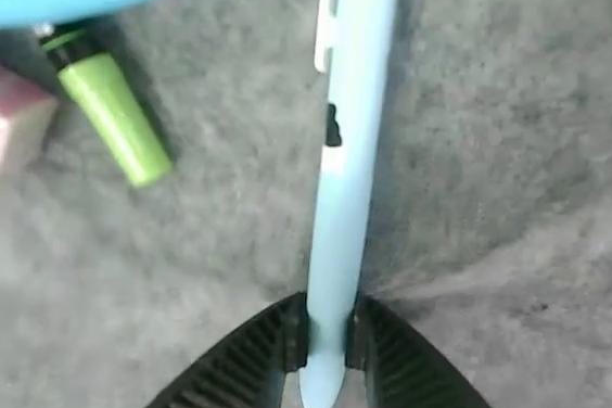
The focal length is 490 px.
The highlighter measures 1.1 centimeters across.
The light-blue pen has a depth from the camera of 10.1 centimeters.
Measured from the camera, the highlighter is 10.2 centimeters away.
